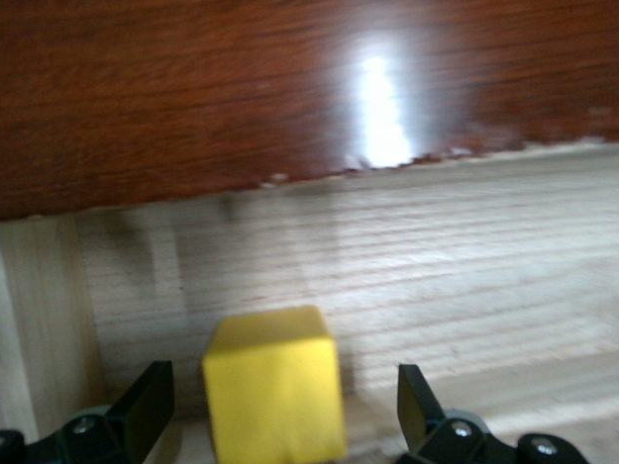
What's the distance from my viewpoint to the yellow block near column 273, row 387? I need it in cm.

14.6 cm.

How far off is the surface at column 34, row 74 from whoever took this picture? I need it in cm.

8.6 cm.

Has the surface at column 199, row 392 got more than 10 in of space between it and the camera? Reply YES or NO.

NO.

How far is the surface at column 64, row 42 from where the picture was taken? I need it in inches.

3.4 in.

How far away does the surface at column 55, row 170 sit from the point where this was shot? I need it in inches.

3.5 in.

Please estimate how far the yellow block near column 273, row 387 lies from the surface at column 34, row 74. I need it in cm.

12.2 cm.

